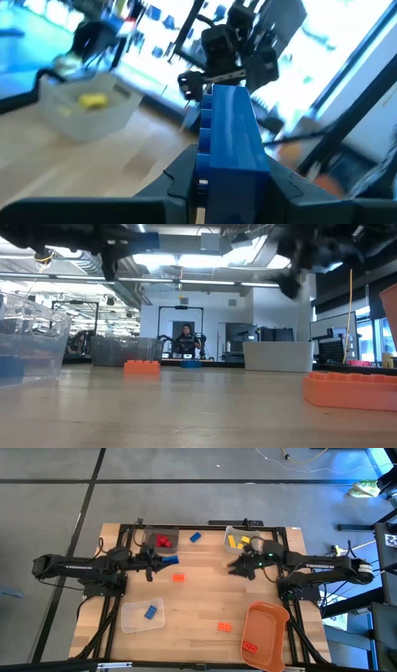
### What's the z-distance of the surface at [155, 161] from the camera?
A: 0.5 m
B: 0.3 m
A

### Give the 3D distance separating the surface at [302, 5] and the blue brick at [230, 142].
A: 1.4 m
B: 0.8 m
C: 0.4 m
A

### Would you say the blue brick at [230, 142] or the surface at [336, 88] is farther from the camera?
A: the surface at [336, 88]
B: the blue brick at [230, 142]
A

### How far is the surface at [18, 3] from where the picture was taken?
A: 7.1 m
B: 3.3 m
B

### How far off is the surface at [336, 111] from whoever took this picture?
A: 3.0 m
B: 1.5 m
C: 0.7 m
D: 6.2 m
A

### Which of the surface at [26, 7] and the surface at [223, 114] is the camera farther from?
A: the surface at [26, 7]
B: the surface at [223, 114]
A

